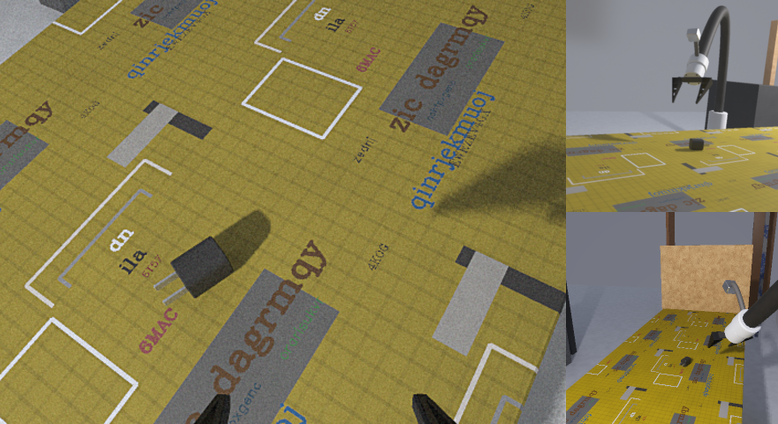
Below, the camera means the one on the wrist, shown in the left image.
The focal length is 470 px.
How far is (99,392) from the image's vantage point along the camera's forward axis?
287mm

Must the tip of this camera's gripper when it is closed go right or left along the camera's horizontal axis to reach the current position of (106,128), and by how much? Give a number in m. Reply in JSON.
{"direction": "left", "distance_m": 0.163}

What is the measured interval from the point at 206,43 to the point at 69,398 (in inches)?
12.48

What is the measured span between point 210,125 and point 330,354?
0.21m

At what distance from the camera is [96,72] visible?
0.44 meters

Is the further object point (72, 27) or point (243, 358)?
point (72, 27)

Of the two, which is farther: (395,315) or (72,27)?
(72,27)

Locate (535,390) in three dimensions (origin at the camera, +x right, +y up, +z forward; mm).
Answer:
(450, -318, 845)

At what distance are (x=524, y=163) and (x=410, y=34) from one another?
15.9 cm

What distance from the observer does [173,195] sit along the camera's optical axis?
35.7 centimetres

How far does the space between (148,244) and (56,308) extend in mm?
73

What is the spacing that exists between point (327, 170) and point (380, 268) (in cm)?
8.7

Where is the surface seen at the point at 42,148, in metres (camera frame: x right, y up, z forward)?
(-0.201, 0.053, 0.396)

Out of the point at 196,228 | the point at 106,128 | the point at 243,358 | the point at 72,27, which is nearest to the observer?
the point at 243,358

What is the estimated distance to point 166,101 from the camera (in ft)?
1.34

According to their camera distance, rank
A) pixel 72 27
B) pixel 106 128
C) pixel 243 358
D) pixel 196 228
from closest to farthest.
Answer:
pixel 243 358
pixel 196 228
pixel 106 128
pixel 72 27

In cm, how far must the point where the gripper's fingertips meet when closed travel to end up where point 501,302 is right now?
16.6

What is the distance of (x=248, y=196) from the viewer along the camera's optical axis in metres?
0.35

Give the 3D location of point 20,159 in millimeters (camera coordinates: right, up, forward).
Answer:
(-217, 43, 392)

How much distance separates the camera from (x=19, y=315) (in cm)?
31.9

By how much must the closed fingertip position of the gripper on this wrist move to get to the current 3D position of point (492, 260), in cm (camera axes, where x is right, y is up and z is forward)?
(12.0, 3.8, 12.9)

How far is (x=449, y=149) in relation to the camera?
352 millimetres

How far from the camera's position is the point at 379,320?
11.46 inches

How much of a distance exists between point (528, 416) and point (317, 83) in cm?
74.5

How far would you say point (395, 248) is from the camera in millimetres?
315
